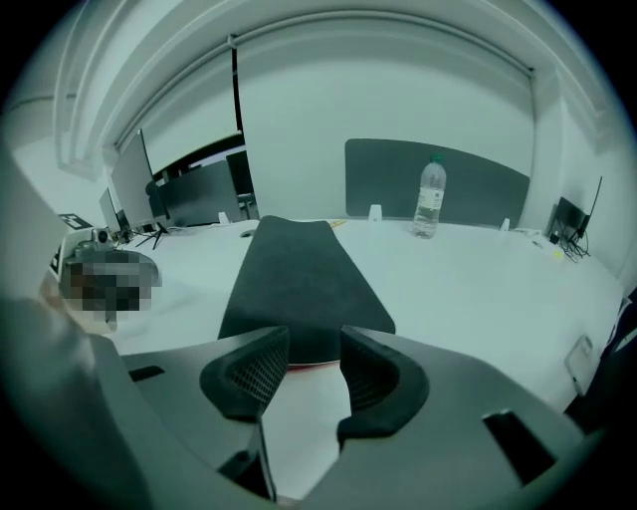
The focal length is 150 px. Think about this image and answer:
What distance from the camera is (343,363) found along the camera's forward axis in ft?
0.322

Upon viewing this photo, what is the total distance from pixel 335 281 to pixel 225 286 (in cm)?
21.8

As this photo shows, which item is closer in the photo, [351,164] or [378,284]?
[378,284]

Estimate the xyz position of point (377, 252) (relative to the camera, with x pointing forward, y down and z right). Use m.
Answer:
(0.332, 0.000, 0.140)

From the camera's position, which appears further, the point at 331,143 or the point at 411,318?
the point at 331,143

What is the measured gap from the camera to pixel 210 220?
0.593m

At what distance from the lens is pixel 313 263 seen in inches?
11.59

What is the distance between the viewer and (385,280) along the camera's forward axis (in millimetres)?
257

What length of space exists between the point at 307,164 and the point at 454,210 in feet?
2.120

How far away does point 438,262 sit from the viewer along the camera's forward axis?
0.279 metres

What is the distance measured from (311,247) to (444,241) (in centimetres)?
36.7

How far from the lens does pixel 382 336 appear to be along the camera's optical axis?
0.274 feet

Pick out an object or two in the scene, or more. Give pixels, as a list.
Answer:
- dark divider panel [473, 189]

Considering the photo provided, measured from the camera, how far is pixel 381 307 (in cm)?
20.9

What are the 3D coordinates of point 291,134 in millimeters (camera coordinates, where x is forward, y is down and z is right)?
(602, -556, -122)

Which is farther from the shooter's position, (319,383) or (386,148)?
(386,148)

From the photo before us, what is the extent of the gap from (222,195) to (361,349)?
66.0 centimetres

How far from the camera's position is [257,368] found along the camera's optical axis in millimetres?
67
